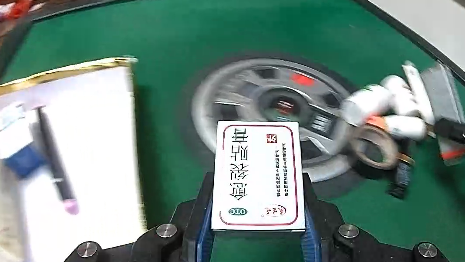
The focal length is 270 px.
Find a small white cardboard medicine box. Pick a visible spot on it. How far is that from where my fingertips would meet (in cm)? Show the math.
Where the fingertips would meet: at (254, 188), depth ≈ 13.1 cm
Small white cardboard medicine box: at (257, 187), depth ≈ 9.3 cm
Ahead = object depth - fingertip depth = 9.3 - 13.1 = -3.8 cm
Right of the fingertips ≈ 0.1 cm
Down from the fingertips ≈ -1.0 cm
Total distance = sqrt(ahead^2 + right^2 + down^2) = sqrt((-3.8)^2 + 0.1^2 + (-1.0)^2) = 3.9 cm
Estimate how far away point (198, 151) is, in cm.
24.2
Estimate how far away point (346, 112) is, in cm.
28.9
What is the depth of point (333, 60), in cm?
38.9
